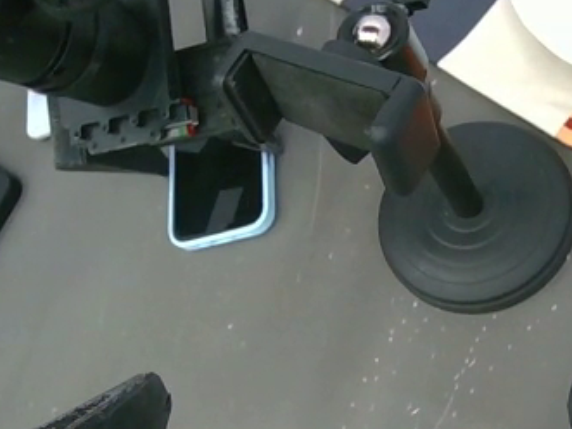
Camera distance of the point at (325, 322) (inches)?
15.7in.
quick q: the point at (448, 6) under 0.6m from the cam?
Yes.
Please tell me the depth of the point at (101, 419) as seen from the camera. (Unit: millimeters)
118mm.
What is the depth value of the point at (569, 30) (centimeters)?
35.6cm.
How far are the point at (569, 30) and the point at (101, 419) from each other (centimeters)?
32.9cm.
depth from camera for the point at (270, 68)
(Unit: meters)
0.236m.
